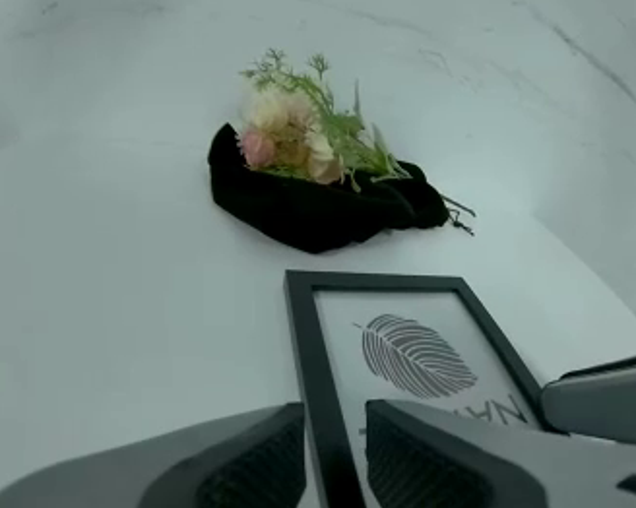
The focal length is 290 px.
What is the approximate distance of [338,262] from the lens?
0.24 m

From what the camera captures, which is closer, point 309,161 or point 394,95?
point 309,161

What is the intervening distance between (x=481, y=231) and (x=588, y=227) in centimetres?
47.8

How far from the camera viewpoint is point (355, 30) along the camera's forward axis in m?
0.31

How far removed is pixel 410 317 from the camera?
16.9cm

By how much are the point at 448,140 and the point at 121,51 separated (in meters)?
0.47

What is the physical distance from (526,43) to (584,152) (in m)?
0.27

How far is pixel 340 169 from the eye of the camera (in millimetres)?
285

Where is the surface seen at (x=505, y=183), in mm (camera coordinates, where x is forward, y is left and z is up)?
(466, -337, 130)

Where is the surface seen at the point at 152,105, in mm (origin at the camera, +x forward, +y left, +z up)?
(330, 214, 192)

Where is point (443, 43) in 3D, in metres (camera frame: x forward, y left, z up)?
(0.324, -0.164, 0.283)

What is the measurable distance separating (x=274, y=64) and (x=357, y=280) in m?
0.27

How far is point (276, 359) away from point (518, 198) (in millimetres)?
552

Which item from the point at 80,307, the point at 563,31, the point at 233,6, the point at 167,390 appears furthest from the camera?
the point at 563,31

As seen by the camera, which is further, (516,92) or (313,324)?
(516,92)

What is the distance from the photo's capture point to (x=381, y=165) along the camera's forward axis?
12.85 inches

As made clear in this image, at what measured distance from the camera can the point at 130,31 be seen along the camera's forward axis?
10.68 inches

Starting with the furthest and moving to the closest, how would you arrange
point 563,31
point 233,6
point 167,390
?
1. point 563,31
2. point 233,6
3. point 167,390

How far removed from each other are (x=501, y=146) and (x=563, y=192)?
0.725 ft

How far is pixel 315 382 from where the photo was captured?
0.13m

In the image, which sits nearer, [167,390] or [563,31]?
[167,390]

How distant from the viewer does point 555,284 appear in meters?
0.31

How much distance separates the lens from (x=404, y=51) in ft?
1.08
